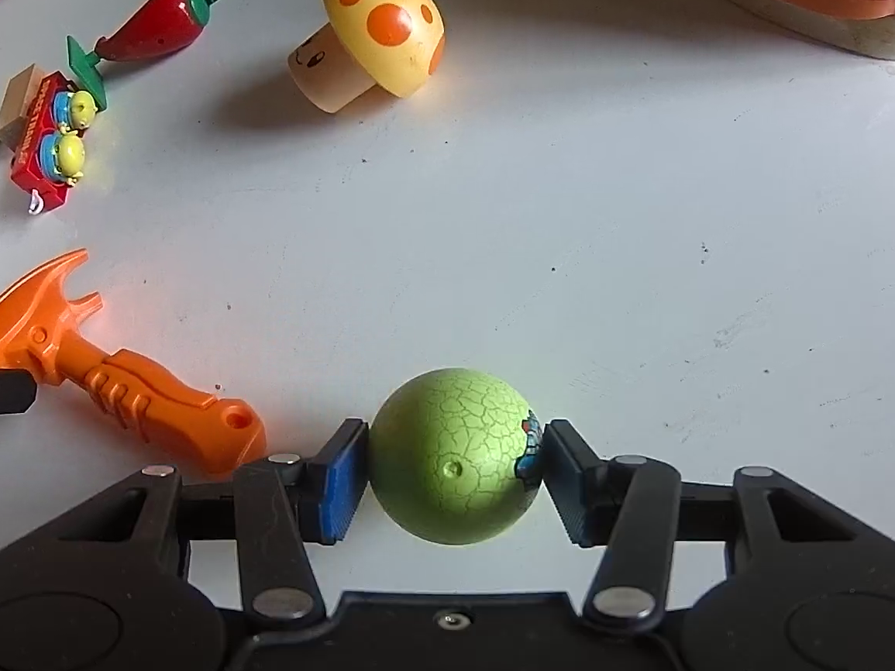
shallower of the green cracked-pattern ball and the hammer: The green cracked-pattern ball
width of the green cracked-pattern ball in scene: 33 millimetres
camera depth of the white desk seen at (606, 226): 235 millimetres
